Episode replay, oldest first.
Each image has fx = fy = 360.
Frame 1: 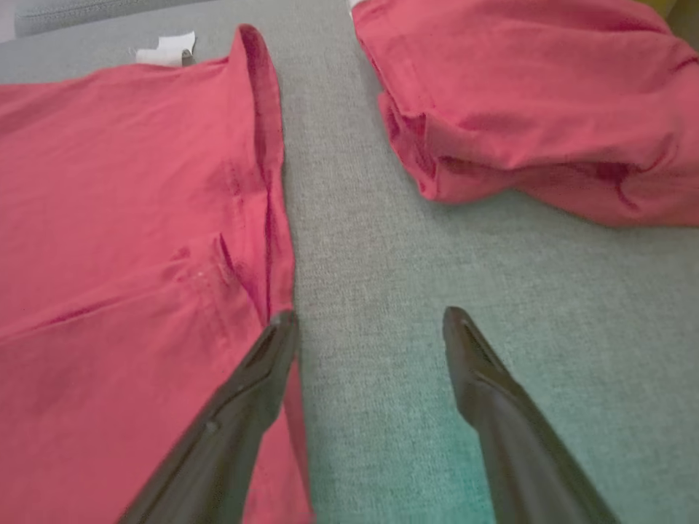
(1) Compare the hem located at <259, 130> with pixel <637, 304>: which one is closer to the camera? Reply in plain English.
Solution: Measured from the camera, the closer of the hem located at <259, 130> and pixel <637, 304> is pixel <637, 304>.
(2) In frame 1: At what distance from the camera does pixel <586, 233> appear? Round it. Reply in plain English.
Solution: Pixel <586, 233> sits 0.15 metres from the camera.
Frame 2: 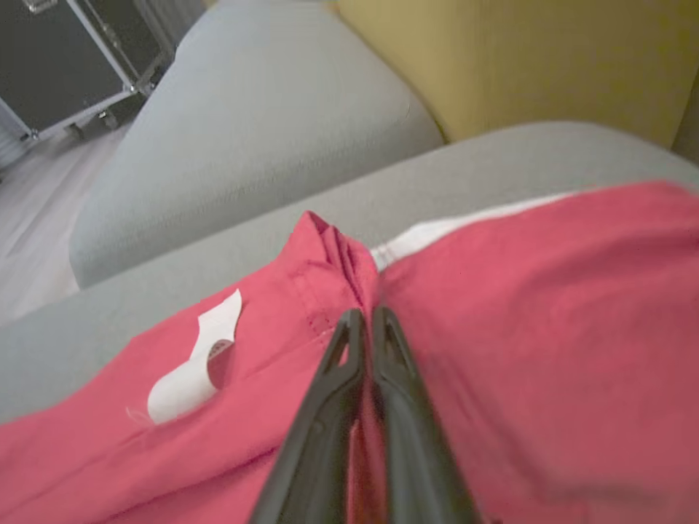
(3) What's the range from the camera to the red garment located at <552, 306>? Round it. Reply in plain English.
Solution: The distance between the camera and the red garment located at <552, 306> comes out to 0.13 metres.
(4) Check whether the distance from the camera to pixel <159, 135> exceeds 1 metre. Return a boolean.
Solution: False
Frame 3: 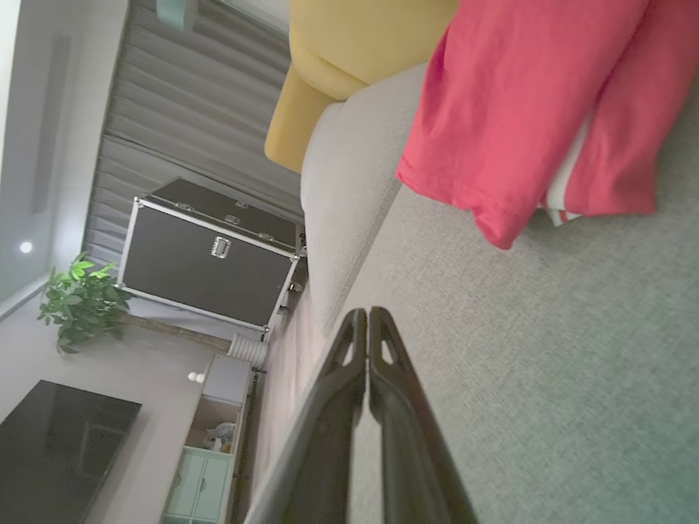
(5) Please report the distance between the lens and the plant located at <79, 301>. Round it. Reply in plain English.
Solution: From the lens, the plant located at <79, 301> is about 2.97 metres away.
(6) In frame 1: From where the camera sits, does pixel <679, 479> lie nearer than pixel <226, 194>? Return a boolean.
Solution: True
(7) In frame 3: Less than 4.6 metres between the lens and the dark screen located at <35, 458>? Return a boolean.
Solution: True
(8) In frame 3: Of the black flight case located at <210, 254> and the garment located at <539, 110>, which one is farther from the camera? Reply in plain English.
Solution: Between the black flight case located at <210, 254> and the garment located at <539, 110>, the one that lies farther from the camera is the black flight case.
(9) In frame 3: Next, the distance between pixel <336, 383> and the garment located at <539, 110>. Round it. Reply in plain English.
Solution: Taking depth into account, pixel <336, 383> and the garment located at <539, 110> are 0.15 metres apart.
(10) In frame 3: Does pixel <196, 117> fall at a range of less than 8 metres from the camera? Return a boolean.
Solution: True
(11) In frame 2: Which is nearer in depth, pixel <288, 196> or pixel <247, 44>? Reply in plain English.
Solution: Of pixel <288, 196> and pixel <247, 44>, nearest the camera position is pixel <288, 196>.
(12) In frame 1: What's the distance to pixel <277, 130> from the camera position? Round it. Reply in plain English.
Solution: The distance between the lens and pixel <277, 130> is 0.19 metres.
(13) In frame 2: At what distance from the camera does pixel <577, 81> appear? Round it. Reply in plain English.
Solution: Pixel <577, 81> is at a depth of 0.39 metres.
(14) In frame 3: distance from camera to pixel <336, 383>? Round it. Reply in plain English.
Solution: The depth of pixel <336, 383> is 0.07 metres.
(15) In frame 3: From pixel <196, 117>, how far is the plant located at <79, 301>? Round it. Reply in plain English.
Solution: The plant located at <79, 301> lies at a distance from pixel <196, 117> of about 1.88 metres.
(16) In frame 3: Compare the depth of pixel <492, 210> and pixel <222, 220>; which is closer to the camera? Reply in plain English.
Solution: In the comparison between pixel <492, 210> and pixel <222, 220>, the closer to the camera is pixel <492, 210>.
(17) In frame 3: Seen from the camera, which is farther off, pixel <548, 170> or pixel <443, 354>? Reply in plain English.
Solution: Of the two, pixel <548, 170> and pixel <443, 354>, the farther is pixel <443, 354>.
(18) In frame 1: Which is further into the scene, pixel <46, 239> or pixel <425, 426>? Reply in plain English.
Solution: Of pixel <46, 239> and pixel <425, 426>, the camera is farther from pixel <46, 239>.
